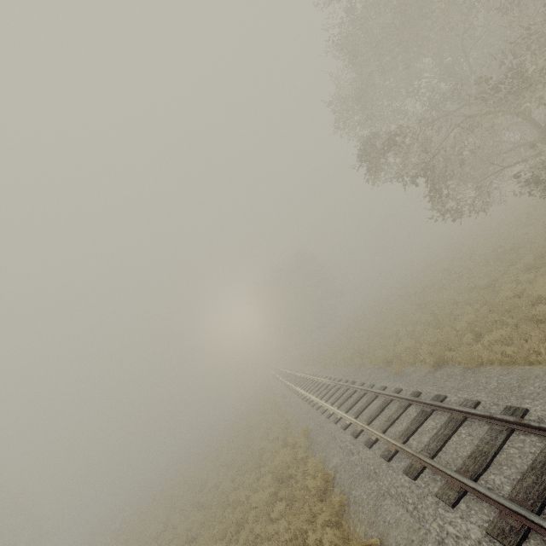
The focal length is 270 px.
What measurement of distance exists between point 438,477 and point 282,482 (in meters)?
8.79

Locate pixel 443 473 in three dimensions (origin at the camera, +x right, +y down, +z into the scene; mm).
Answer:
(3463, 4071, 5555)

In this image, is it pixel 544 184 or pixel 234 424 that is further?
pixel 234 424

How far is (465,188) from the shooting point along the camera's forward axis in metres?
16.5

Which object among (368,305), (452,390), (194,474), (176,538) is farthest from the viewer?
(368,305)

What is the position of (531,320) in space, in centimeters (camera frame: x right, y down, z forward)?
(849, 155, 895)

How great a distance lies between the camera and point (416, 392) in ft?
29.8

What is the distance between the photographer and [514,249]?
601 inches

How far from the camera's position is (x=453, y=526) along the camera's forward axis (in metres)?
4.62

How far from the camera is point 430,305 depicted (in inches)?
724

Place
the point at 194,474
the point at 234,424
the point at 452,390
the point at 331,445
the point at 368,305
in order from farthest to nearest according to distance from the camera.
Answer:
the point at 368,305
the point at 234,424
the point at 194,474
the point at 331,445
the point at 452,390

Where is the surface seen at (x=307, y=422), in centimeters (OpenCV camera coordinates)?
(193, 837, 1526)

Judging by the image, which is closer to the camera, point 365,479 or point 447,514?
point 447,514

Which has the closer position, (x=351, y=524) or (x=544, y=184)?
(x=351, y=524)

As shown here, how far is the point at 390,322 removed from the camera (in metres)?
23.3

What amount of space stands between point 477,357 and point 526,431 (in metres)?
3.84

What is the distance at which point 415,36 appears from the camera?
13.2 meters

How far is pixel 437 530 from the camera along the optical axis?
4.84 meters

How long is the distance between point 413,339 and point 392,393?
683 cm

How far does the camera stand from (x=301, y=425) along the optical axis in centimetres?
1579
